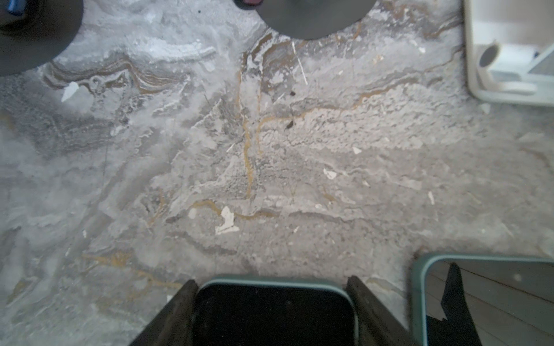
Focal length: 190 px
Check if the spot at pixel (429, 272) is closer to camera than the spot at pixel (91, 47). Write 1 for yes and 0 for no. 1
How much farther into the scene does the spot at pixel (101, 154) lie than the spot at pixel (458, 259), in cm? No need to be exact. About 2 centimeters
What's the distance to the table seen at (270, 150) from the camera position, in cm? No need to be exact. About 11 centimeters
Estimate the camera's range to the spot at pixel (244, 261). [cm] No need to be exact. About 10 centimeters
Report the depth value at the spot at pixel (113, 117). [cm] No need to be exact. About 11 centimeters
